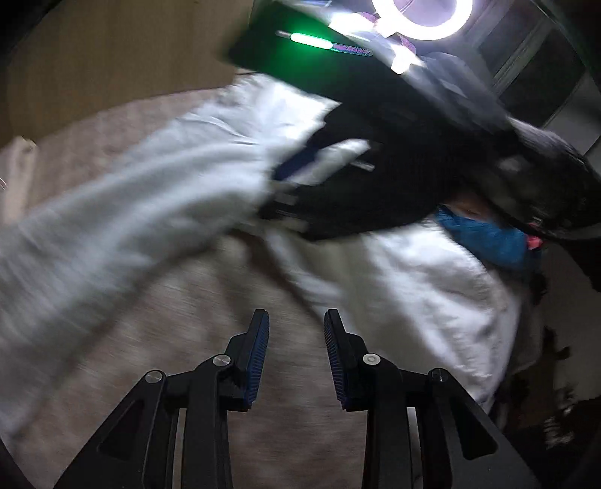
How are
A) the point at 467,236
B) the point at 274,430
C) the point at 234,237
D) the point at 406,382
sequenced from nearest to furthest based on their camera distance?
the point at 406,382 < the point at 274,430 < the point at 234,237 < the point at 467,236

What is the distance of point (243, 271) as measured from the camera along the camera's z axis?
161 mm

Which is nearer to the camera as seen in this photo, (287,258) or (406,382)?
(406,382)

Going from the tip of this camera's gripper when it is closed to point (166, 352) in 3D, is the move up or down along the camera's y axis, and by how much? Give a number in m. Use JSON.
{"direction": "down", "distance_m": 0.028}

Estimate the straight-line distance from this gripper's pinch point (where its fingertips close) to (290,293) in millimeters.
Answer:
36

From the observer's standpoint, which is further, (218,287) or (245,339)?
(218,287)

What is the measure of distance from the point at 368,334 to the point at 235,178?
0.564 ft

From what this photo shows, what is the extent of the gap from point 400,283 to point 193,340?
0.598ft

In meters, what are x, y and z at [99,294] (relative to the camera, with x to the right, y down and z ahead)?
(-0.135, 0.029, 0.113)

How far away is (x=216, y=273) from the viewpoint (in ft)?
0.504

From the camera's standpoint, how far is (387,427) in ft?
0.150

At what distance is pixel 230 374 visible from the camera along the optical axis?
72 mm

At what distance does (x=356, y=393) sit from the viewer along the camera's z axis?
0.066m

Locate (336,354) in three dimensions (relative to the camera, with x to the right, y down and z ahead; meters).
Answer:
(0.016, 0.041, 0.086)

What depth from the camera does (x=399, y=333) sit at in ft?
0.577

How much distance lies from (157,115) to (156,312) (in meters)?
0.226

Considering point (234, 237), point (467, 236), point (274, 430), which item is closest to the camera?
point (274, 430)

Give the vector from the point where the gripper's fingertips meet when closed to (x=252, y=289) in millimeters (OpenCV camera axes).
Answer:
(-31, -8, 27)

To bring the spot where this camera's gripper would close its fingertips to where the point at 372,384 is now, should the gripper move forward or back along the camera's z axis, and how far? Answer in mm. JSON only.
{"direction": "back", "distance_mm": 64}

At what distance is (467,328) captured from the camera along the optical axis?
0.633 feet

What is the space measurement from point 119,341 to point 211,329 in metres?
0.066

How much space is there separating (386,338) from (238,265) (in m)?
0.132

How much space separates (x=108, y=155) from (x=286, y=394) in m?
0.261

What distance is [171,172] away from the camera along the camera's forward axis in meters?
0.172

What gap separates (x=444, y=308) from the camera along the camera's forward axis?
200 millimetres

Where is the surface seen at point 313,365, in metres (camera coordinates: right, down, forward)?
(0.011, 0.079, 0.148)

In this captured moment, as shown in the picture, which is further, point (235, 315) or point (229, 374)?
point (235, 315)
